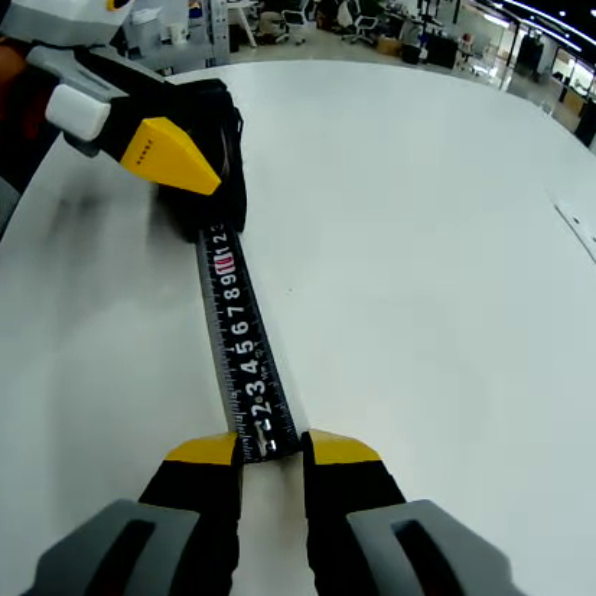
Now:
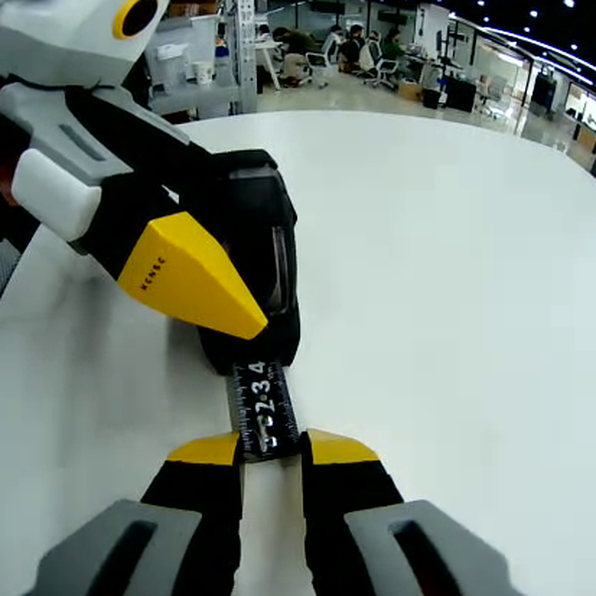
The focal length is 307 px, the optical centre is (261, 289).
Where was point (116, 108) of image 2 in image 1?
[107, 60]
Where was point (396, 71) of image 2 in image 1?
[375, 27]
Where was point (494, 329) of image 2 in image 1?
[425, 216]
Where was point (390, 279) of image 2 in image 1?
[330, 178]
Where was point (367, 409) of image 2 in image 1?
[307, 262]
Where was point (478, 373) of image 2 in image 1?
[408, 244]
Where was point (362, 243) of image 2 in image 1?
[309, 154]
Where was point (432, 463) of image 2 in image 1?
[366, 305]
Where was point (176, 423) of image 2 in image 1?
[157, 280]
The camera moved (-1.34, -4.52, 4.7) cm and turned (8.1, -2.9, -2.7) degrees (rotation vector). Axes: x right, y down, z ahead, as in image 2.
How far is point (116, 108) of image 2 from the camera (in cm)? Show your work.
Same point in image 1: (107, 60)
Lens distortion: too large to triangulate
Depth ≈ 11.9 cm
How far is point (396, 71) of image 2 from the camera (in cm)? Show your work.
Same point in image 1: (375, 27)
Lens distortion: too large to triangulate
Depth ≈ 344.1 cm
